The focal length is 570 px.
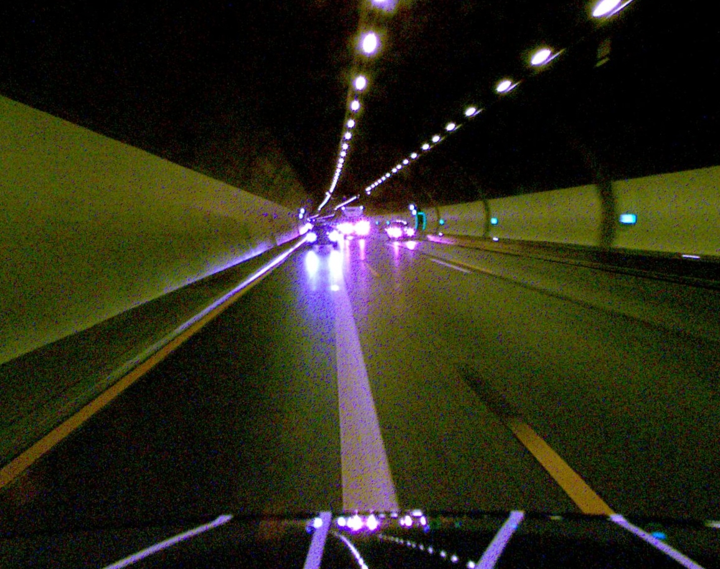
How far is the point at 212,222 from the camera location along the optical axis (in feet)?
59.0

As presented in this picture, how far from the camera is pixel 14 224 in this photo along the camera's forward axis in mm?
6633

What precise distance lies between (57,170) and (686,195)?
824 inches

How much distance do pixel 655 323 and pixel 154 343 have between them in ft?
25.4

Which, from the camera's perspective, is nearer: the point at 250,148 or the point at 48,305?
the point at 48,305

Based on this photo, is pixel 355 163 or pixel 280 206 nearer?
pixel 280 206

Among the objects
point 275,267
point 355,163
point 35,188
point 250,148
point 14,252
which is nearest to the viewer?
point 14,252

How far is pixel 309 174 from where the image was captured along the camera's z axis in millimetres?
48873

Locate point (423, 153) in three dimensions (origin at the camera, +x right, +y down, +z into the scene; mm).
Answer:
(5138, -11195, 47511)

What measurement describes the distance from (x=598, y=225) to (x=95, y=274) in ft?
81.6

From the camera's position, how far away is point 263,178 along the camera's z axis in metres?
27.4

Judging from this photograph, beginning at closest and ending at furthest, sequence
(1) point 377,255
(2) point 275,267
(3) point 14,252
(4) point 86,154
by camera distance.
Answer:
(3) point 14,252
(4) point 86,154
(2) point 275,267
(1) point 377,255

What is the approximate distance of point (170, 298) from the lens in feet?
40.1

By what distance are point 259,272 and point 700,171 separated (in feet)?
50.5

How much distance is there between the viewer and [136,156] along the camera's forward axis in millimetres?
10354

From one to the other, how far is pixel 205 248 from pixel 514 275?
9.30 meters

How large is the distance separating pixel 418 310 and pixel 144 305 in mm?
5239

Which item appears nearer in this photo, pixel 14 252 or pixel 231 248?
pixel 14 252

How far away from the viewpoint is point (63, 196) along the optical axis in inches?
310

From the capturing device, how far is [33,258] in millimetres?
7177

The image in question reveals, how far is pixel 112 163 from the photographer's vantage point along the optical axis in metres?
9.36

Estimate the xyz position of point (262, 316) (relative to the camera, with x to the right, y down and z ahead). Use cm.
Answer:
(-185, 55, 1040)

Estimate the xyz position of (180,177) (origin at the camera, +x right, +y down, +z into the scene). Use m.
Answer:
(-4.51, -2.66, 13.62)
